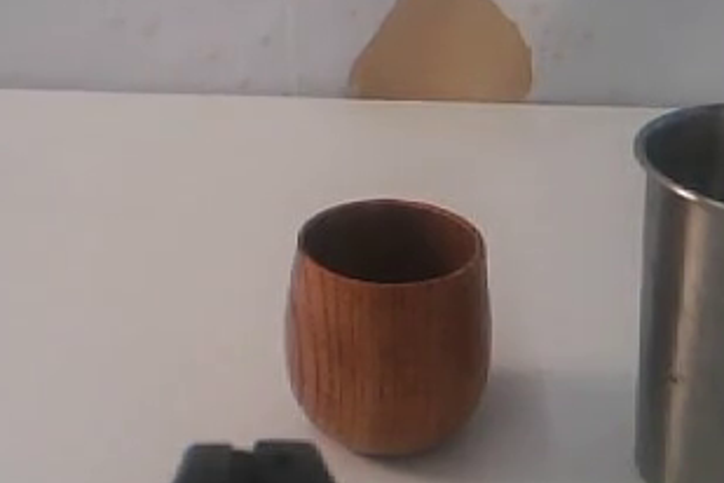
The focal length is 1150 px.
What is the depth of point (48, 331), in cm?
50.1
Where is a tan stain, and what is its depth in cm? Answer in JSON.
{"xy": [446, 41], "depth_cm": 71.2}
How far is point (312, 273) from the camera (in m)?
0.387
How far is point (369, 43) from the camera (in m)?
0.720
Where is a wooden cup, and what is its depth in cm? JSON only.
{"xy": [387, 310], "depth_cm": 37.6}
